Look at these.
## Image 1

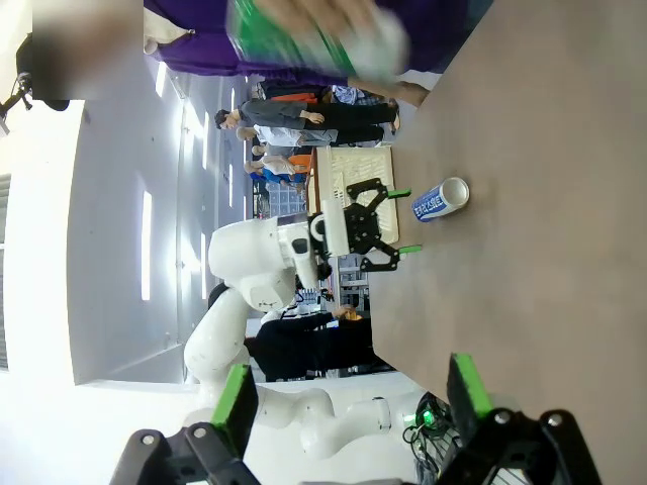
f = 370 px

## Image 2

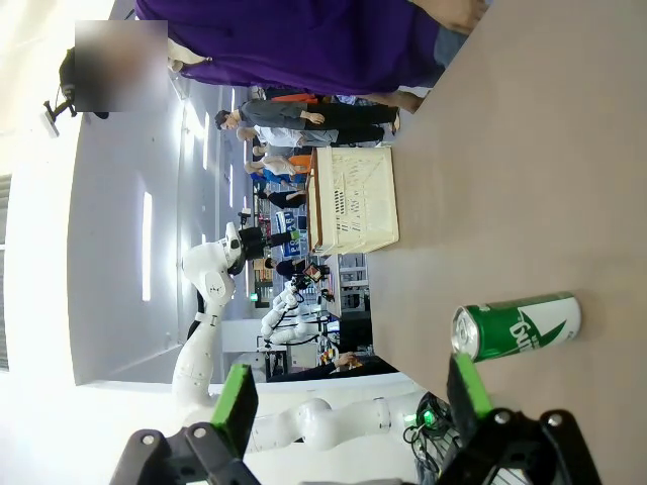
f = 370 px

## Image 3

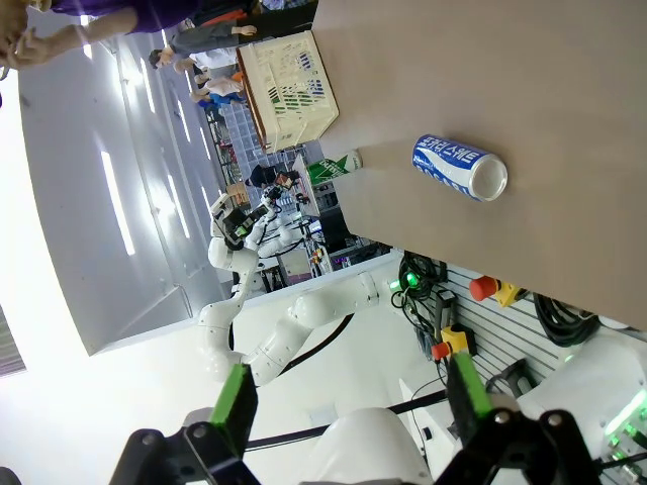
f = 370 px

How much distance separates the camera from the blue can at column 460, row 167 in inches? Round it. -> 13
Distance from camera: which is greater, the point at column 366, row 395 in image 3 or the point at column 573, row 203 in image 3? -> point at column 366, row 395 in image 3
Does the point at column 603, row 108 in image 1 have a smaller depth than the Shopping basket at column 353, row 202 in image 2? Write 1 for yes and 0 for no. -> 1
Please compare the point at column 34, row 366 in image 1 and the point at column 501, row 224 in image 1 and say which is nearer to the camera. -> point at column 501, row 224 in image 1
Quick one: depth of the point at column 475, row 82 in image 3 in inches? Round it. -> 14
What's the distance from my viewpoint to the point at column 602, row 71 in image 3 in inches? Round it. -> 7
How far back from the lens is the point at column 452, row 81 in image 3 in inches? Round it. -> 16
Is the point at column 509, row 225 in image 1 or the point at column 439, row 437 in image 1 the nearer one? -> point at column 509, row 225 in image 1
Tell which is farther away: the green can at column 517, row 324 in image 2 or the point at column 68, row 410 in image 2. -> point at column 68, row 410 in image 2
